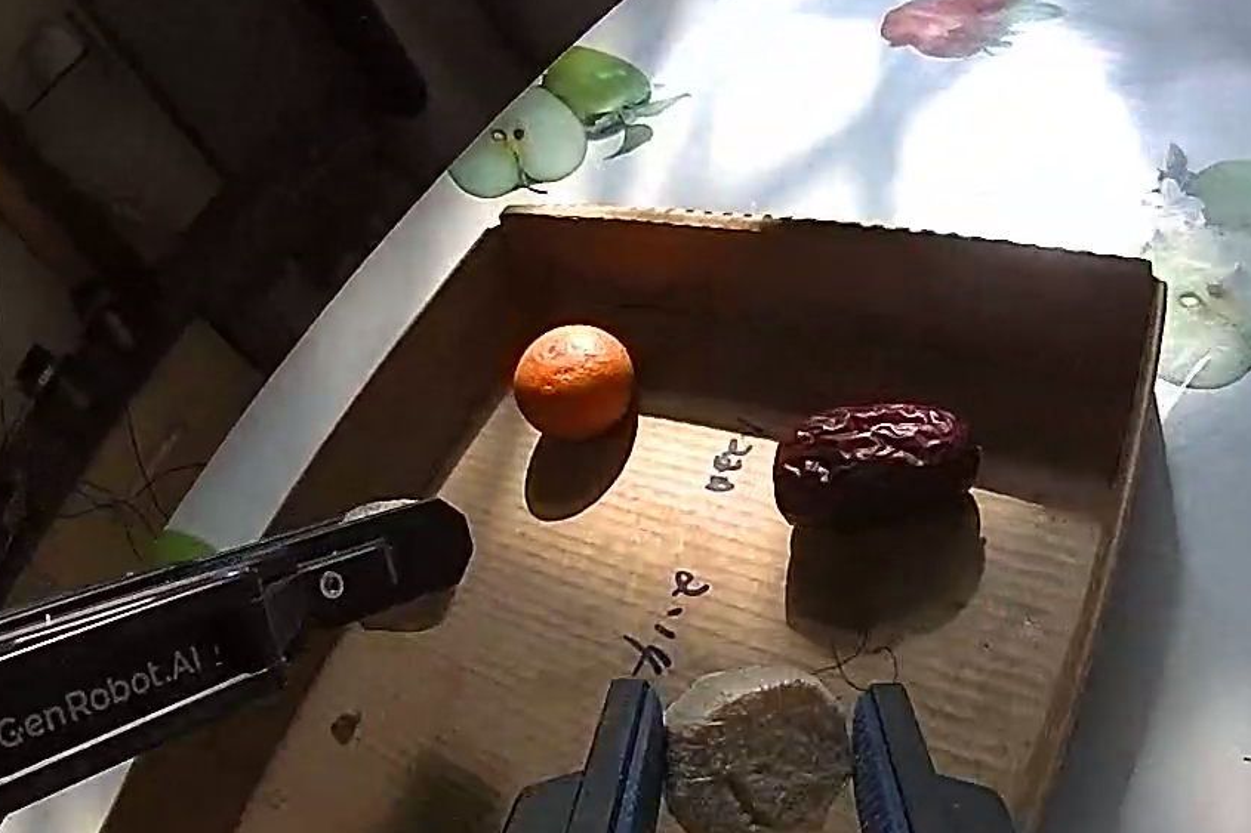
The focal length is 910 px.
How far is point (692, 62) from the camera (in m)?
0.362
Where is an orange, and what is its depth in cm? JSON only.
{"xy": [576, 379], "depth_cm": 23.8}
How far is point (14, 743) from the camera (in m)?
0.081
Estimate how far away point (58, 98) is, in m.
1.293
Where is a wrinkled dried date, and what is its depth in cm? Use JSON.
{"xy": [863, 459], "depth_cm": 18.7}
